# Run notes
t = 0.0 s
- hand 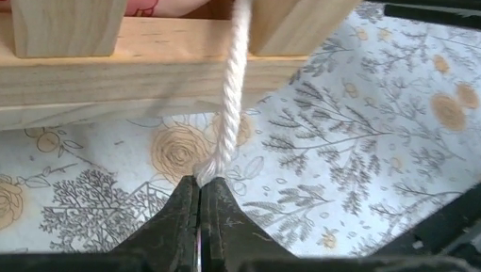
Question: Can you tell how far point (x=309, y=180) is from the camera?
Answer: 28.1 centimetres

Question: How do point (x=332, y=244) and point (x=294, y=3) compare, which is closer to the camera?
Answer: Point (x=294, y=3)

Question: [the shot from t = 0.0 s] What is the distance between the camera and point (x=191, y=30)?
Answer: 13.0 centimetres

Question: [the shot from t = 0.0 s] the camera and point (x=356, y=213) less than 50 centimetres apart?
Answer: Yes

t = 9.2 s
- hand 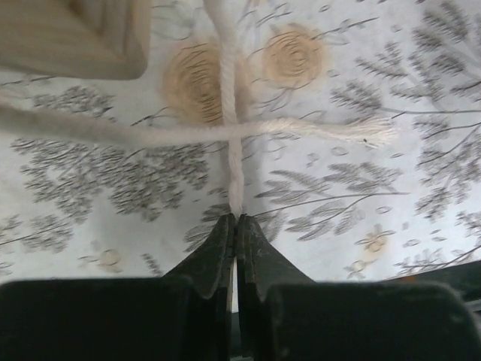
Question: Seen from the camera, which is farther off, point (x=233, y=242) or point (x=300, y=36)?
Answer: Point (x=300, y=36)

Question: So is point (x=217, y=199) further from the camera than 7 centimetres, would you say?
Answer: Yes

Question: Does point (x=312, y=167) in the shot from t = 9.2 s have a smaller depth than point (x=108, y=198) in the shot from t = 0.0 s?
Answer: Yes

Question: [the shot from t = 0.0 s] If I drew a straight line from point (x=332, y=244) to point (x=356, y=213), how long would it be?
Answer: 3.2 centimetres

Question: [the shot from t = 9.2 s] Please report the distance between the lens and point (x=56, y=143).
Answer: 14.5 centimetres

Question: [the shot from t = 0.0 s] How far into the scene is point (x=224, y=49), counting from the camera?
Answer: 13.3 centimetres

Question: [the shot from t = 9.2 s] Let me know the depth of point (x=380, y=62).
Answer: 15.3 centimetres

